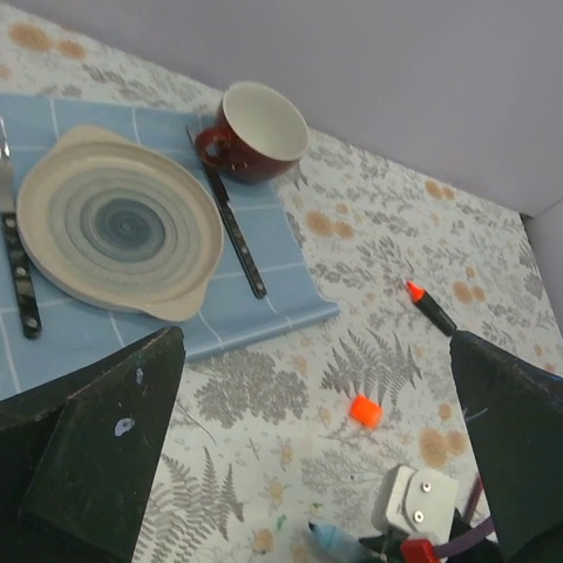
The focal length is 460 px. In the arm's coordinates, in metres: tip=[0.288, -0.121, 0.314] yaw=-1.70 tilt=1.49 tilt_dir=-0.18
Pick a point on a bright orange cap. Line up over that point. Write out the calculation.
Bright orange cap: at (365, 411)
Where the gripper would land: (111, 484)
Offset right in the picture: about 0.236 m
Offset up in the picture: about 0.099 m
Picture right, in the arm's axes = (cos(yaw), sin(yaw)) = (cos(-1.70), sin(-1.70)) = (-0.129, -0.992)
Picture up, in the arm's axes = (-sin(yaw), cos(yaw)) = (0.992, -0.129)
Move = offset right * picture right + offset up * picture up = 0.236 * (-0.129, -0.992) + 0.099 * (0.992, -0.129) = (0.068, -0.247) m
Target = tip + move = (0.288, -0.121) + (0.068, -0.247) = (0.356, -0.368) m
Distance to move = sqrt(0.068^2 + (-0.247)^2) = 0.256 m
Lined up before the move (within 0.02 m)? 0.256 >= 0.02, so no
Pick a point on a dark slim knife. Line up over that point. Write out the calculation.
Dark slim knife: at (236, 229)
Where the gripper would land: (111, 484)
Offset right in the picture: about 0.064 m
Offset up in the picture: about 0.277 m
Picture right, in the arm's axes = (cos(yaw), sin(yaw)) = (cos(-1.70), sin(-1.70)) = (-0.129, -0.992)
Picture up, in the arm's axes = (-sin(yaw), cos(yaw)) = (0.992, -0.129)
Move = offset right * picture right + offset up * picture up = 0.064 * (-0.129, -0.992) + 0.277 * (0.992, -0.129) = (0.267, -0.099) m
Target = tip + move = (0.288, -0.121) + (0.267, -0.099) = (0.555, -0.220) m
Distance to move = sqrt(0.267^2 + (-0.099)^2) = 0.285 m
Lined up before the move (within 0.02 m)? 0.285 >= 0.02, so no
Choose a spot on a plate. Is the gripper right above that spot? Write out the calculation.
Plate: at (119, 223)
Where the gripper would land: (111, 484)
Offset right in the picture: about -0.054 m
Offset up in the picture: about 0.228 m
Picture right, in the arm's axes = (cos(yaw), sin(yaw)) = (cos(-1.70), sin(-1.70)) = (-0.129, -0.992)
Picture up, in the arm's axes = (-sin(yaw), cos(yaw)) = (0.992, -0.129)
Move = offset right * picture right + offset up * picture up = -0.054 * (-0.129, -0.992) + 0.228 * (0.992, -0.129) = (0.233, 0.024) m
Target = tip + move = (0.288, -0.121) + (0.233, 0.024) = (0.521, -0.097) m
Distance to move = sqrt(0.233^2 + 0.024^2) = 0.234 m
Lined up (within 0.02 m)? 0.234 >= 0.02, so no
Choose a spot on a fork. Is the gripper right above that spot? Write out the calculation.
Fork: at (7, 223)
Where the gripper would land: (111, 484)
Offset right in the picture: about -0.137 m
Offset up in the picture: about 0.190 m
Picture right, in the arm's axes = (cos(yaw), sin(yaw)) = (cos(-1.70), sin(-1.70)) = (-0.129, -0.992)
Picture up, in the arm's axes = (-sin(yaw), cos(yaw)) = (0.992, -0.129)
Move = offset right * picture right + offset up * picture up = -0.137 * (-0.129, -0.992) + 0.190 * (0.992, -0.129) = (0.206, 0.111) m
Target = tip + move = (0.288, -0.121) + (0.206, 0.111) = (0.494, -0.010) m
Distance to move = sqrt(0.206^2 + 0.111^2) = 0.234 m
Lined up (within 0.02 m)? 0.234 >= 0.02, so no
